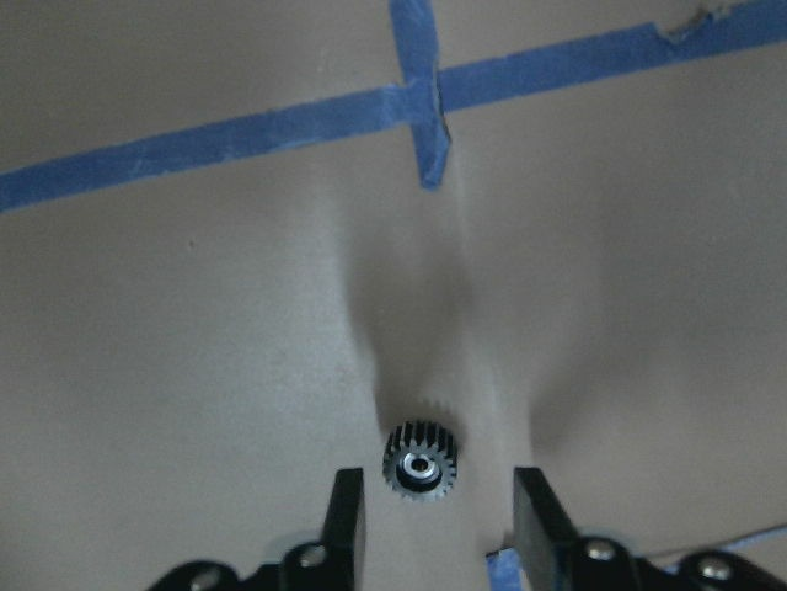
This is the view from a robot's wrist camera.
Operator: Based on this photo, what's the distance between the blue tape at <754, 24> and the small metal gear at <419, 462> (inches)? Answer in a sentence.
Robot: The distance of the blue tape at <754, 24> from the small metal gear at <419, 462> is about 5 in.
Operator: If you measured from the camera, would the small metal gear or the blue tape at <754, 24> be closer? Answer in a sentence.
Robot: Between the small metal gear and the blue tape at <754, 24>, the one that comes first in depth is the blue tape.
